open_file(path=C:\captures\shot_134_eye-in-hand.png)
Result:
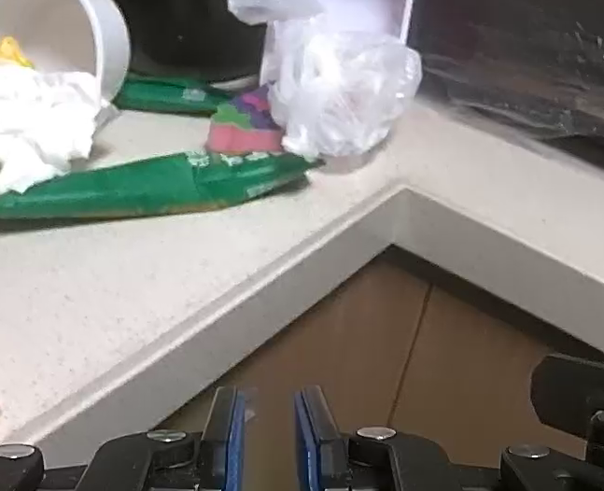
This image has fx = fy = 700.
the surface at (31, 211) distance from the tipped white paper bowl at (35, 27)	176 millimetres
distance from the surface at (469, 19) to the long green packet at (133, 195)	354 millimetres
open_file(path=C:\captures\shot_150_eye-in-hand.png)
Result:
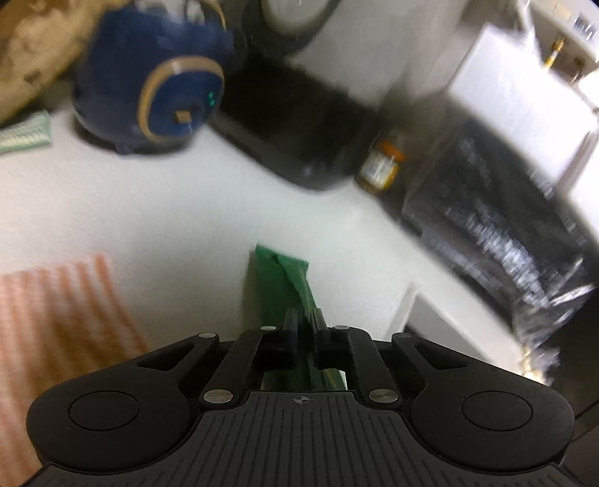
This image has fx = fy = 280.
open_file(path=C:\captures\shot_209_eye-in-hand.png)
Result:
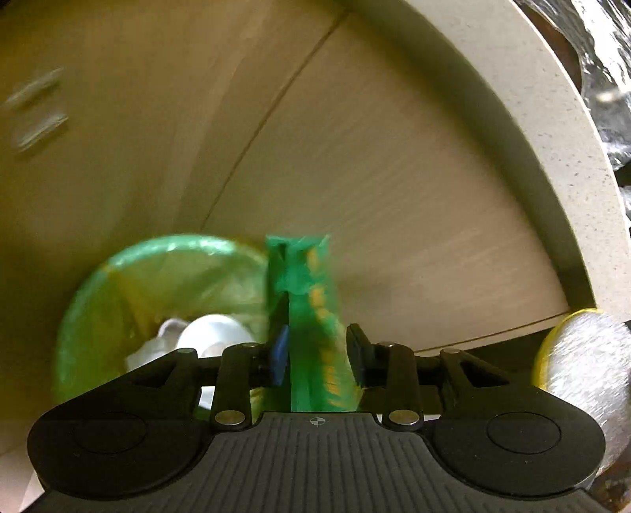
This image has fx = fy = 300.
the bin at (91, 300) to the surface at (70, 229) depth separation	74 millimetres
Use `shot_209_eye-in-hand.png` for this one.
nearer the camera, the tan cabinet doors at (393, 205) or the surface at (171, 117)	the surface at (171, 117)
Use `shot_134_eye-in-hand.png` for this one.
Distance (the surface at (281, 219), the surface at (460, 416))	265 millimetres
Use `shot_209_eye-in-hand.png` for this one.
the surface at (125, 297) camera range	293 millimetres
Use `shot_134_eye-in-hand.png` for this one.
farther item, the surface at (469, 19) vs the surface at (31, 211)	the surface at (469, 19)
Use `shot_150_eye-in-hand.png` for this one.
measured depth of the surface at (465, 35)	562 millimetres
